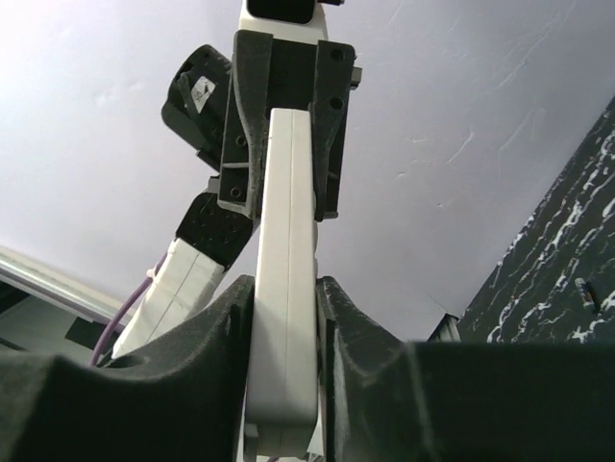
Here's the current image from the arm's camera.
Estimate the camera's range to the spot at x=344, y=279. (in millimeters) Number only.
754

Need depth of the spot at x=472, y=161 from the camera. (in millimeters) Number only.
654

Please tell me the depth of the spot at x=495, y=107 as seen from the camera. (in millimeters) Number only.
624

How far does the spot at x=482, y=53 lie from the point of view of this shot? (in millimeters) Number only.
604

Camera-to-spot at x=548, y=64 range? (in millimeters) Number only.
596

